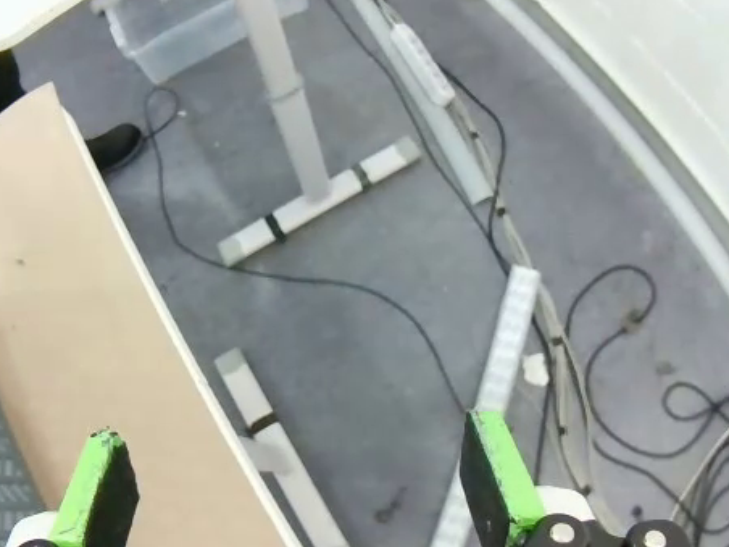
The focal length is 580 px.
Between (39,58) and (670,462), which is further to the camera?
(39,58)

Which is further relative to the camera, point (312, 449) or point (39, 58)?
point (39, 58)

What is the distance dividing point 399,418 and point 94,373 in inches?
35.90

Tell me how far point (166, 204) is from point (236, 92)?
351 millimetres

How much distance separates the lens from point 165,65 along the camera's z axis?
1461 mm

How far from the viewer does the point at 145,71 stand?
4.743ft

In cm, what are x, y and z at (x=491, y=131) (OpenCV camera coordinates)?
(30.5, -34.0, 136.5)

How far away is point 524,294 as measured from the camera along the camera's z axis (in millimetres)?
1188

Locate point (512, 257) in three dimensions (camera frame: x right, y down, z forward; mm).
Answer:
(322, -37, 1261)

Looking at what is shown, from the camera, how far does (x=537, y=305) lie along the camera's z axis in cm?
121.5

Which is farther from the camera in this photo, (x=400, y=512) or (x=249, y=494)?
(x=400, y=512)

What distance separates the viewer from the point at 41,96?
1.310ft

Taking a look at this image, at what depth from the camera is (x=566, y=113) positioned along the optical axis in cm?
137.0

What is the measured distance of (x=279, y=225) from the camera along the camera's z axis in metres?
1.302

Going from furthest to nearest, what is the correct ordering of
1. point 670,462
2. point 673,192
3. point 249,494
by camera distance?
point 673,192 → point 670,462 → point 249,494

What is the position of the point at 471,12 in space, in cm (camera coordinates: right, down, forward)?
(30.3, -71.6, 149.4)

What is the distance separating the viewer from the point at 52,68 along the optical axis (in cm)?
157.3

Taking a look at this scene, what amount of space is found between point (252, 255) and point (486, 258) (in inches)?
20.42

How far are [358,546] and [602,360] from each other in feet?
2.075

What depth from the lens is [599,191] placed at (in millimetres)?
1297

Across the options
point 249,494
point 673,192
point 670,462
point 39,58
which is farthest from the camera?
point 39,58

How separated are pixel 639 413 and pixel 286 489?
2.461 feet

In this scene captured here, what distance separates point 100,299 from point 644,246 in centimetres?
121.3
